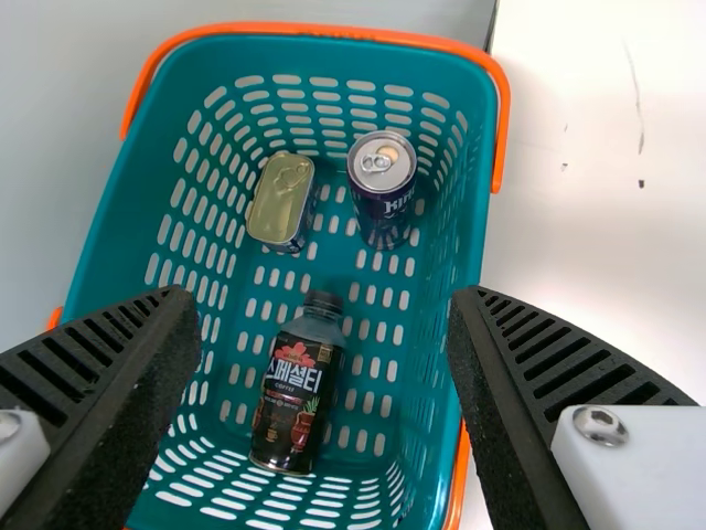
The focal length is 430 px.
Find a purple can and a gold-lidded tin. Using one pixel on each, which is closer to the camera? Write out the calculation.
Purple can: at (381, 162), depth ≈ 34.1 cm
Gold-lidded tin: at (280, 218), depth ≈ 45.0 cm
Depths: 34.1 < 45.0
Closer to the camera: purple can
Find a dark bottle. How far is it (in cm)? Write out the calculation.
Location: (307, 352)
Edge pixels: (277, 470), (323, 291)
Size in the image = √((323 − 277)² + (470 − 291)²) = 185 px
Actual size ≈ 16.2 cm
Depth = focal length × actual size ÷ size in the image = 430 × 16.2 ÷ 185 = 37.7 cm
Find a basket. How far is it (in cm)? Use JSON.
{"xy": [241, 93], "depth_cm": 40.2}
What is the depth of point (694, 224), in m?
0.317
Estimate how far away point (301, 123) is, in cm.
44.6
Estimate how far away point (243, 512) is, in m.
0.307
